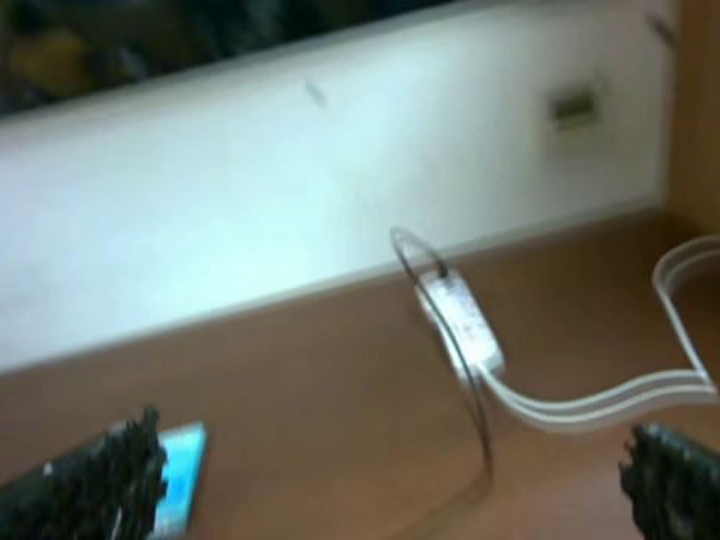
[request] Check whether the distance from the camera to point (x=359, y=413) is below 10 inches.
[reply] No
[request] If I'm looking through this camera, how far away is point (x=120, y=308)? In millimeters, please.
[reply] ~890 millimeters
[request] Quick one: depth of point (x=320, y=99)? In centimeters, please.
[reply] ~74.8 centimeters
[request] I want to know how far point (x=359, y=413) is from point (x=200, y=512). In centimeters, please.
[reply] ~21.0 centimeters
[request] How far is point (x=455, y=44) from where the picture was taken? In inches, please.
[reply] ~28.4 inches
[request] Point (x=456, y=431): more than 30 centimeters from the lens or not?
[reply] Yes
